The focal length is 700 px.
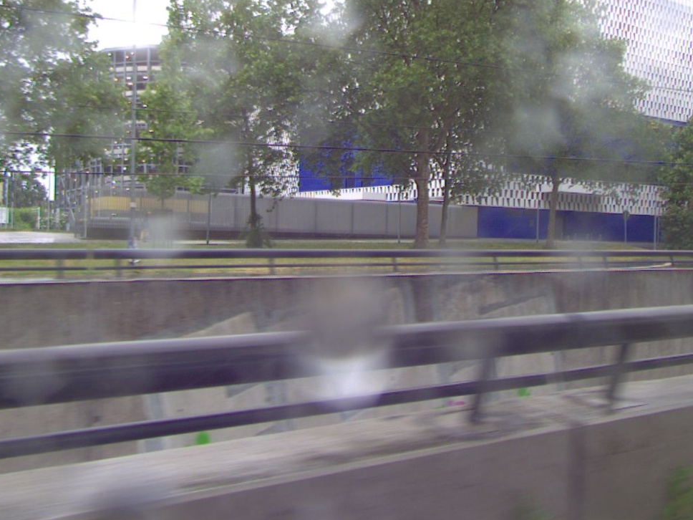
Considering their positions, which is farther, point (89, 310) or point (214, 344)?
point (214, 344)

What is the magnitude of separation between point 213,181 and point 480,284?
31.7 meters

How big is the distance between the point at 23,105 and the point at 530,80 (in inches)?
1019

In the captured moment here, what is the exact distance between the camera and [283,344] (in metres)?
11.0

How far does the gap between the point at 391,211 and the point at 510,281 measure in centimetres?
4739

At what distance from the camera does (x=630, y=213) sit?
78.8m

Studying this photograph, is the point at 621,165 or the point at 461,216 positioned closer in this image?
the point at 621,165

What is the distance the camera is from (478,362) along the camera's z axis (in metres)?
13.2

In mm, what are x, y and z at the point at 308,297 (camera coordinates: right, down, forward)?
(-605, 565, 11150)

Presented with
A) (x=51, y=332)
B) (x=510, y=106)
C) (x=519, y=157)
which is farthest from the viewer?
(x=519, y=157)

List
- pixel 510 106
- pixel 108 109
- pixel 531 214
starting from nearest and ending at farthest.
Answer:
pixel 108 109, pixel 510 106, pixel 531 214

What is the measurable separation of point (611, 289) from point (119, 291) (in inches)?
409

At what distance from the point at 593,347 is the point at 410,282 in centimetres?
501

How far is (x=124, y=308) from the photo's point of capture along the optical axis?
9.57m

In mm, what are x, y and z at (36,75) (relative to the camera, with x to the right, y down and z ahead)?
(-15828, -9029, 34913)

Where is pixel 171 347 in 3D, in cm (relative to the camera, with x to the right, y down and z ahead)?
(-248, 117, 994)

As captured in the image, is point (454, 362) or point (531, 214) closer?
point (454, 362)

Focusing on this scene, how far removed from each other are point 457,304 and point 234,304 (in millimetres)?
4367

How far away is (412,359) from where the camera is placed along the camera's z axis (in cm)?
1233

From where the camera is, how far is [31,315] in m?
8.91

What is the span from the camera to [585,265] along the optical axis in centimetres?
1479

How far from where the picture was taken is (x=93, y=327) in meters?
9.34

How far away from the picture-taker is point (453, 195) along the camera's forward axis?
54506 millimetres
